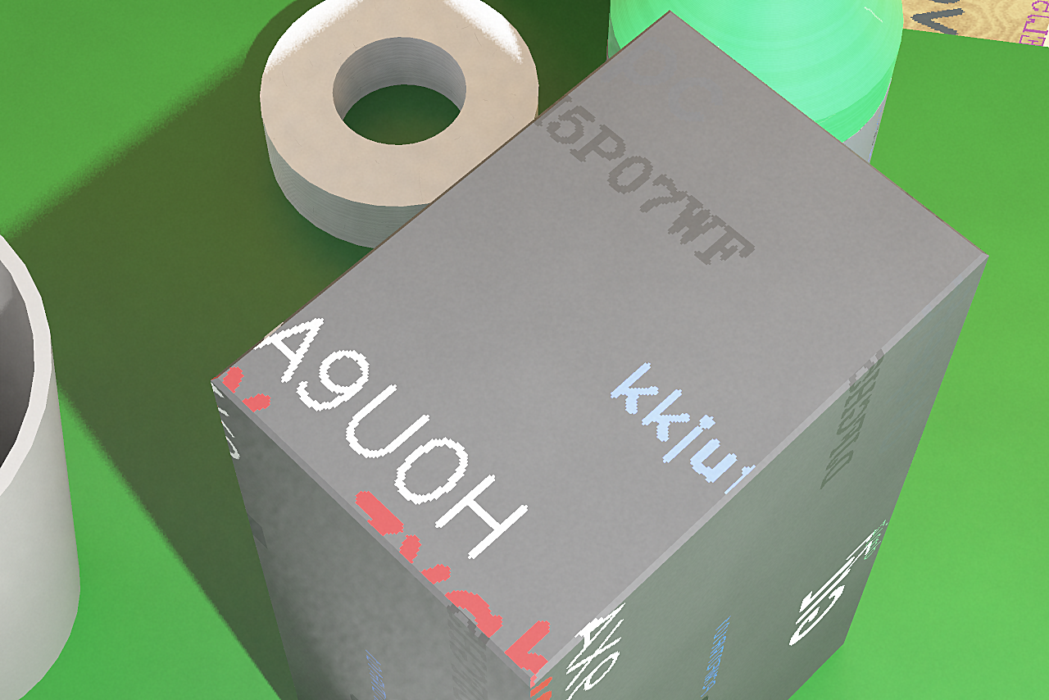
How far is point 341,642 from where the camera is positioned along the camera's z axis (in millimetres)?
340

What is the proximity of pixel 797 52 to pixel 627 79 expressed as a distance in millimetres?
83

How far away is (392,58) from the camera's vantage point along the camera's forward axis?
0.502 m

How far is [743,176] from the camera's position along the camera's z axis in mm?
308

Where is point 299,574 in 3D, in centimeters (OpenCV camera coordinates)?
(-3.6, 3.6, 33.0)

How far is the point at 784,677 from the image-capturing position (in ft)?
1.346

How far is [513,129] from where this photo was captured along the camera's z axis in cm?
48.2

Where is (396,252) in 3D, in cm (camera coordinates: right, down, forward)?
(-1.9, -1.4, 30.1)

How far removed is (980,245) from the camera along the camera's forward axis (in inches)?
19.24

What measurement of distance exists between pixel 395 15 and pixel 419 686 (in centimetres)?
22.6

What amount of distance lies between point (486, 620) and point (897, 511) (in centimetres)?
20.2

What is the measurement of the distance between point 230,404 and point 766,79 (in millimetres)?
147

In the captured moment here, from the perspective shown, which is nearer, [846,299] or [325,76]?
[846,299]

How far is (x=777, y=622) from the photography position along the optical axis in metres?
0.366

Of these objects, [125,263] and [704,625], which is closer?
[704,625]

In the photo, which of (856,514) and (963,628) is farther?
(963,628)

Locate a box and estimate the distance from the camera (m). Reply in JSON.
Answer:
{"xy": [603, 405], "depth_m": 0.289}

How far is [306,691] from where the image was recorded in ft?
1.291
